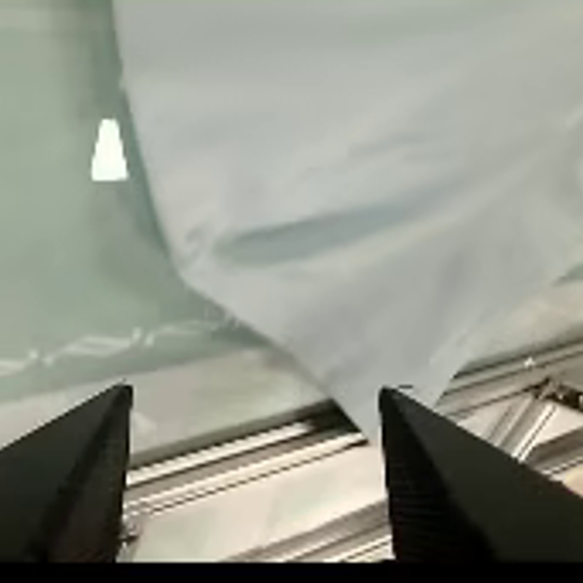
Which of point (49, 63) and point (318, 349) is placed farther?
point (318, 349)

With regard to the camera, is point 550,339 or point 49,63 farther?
point 550,339

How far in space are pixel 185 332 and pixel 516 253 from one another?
0.545 ft

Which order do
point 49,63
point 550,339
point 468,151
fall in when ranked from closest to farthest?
point 49,63, point 468,151, point 550,339

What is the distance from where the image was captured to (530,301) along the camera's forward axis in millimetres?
412

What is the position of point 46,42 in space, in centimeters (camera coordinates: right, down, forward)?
(-5.6, -5.7, 18.4)

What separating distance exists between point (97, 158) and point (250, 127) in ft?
0.150

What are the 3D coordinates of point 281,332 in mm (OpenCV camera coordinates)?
(-4, 15, 309)

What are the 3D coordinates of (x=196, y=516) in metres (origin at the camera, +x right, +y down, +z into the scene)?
(-0.044, 0.103, 0.373)

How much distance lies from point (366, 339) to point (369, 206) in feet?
0.262

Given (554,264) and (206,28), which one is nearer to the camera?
(206,28)

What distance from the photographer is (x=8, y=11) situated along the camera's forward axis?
0.577 feet

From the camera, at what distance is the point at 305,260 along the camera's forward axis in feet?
0.952

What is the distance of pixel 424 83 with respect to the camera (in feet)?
0.858

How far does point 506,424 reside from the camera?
1.671 ft

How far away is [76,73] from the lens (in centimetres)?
19.3

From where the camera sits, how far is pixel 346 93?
24.5cm

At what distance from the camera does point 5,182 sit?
0.203 m

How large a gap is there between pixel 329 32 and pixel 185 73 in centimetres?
4.4

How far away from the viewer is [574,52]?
29.4 centimetres

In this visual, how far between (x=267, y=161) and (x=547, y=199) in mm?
157

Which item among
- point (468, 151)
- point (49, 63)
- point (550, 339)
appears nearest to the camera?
point (49, 63)

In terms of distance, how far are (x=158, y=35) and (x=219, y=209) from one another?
0.208ft
